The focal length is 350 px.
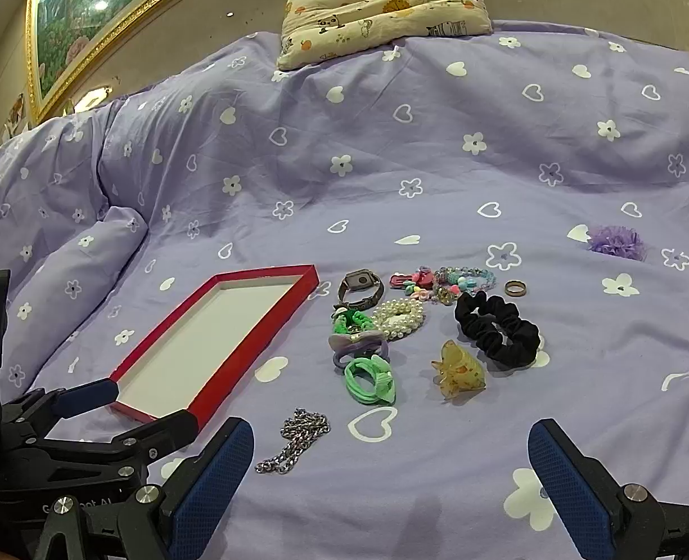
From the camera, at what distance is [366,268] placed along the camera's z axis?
1.505 ft

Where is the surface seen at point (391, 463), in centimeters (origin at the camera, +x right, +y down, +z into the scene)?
(2.8, 11.6, 19.6)

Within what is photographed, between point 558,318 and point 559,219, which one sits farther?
point 559,219

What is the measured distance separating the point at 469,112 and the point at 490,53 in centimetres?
14.6

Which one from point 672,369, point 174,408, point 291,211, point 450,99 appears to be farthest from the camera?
point 291,211

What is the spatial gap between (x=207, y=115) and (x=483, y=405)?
2.469 ft

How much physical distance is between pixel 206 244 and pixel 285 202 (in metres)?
0.196

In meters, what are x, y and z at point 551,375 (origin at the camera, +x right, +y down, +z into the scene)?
(0.159, 0.071, 0.226)

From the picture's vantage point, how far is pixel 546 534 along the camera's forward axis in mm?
115

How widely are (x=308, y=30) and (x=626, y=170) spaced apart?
27.34 inches

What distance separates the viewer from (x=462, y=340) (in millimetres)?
295

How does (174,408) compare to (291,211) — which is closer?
(174,408)

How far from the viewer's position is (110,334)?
551 mm

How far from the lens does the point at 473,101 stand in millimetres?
526

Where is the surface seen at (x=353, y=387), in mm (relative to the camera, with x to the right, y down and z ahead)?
(6, 87, 271)

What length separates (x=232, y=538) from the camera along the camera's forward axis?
0.527 feet

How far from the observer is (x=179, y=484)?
0.071 m

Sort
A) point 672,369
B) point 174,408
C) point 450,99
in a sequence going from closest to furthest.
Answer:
point 672,369
point 174,408
point 450,99

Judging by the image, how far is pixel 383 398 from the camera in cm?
25.3

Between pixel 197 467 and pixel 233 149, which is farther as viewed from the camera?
pixel 233 149

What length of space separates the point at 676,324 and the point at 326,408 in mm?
331

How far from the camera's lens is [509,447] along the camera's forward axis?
0.588 ft

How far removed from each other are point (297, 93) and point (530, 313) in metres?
0.600
